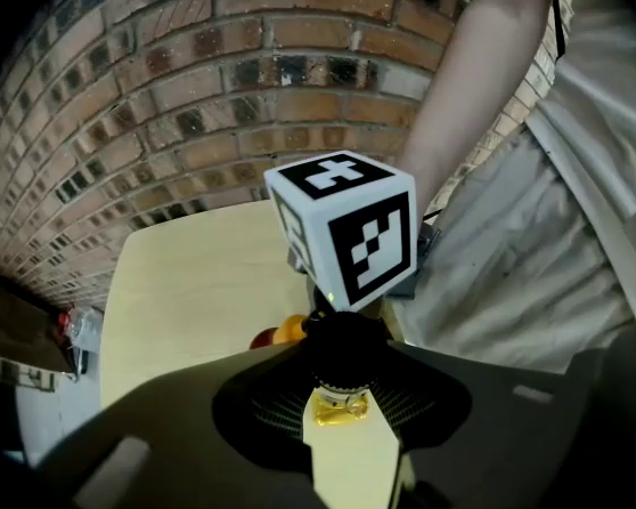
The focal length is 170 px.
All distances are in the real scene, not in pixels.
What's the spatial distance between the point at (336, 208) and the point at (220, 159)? That's roughly 349mm.
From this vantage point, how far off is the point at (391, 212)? Around 76mm.
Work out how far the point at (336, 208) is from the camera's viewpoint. Approximately 65mm.
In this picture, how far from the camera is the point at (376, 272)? That's 87mm.
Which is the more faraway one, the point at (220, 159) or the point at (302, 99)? The point at (220, 159) is more distant.
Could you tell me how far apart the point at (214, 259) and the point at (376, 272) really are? Estimated: 324mm.
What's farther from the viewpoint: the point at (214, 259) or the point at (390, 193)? The point at (214, 259) is more distant.
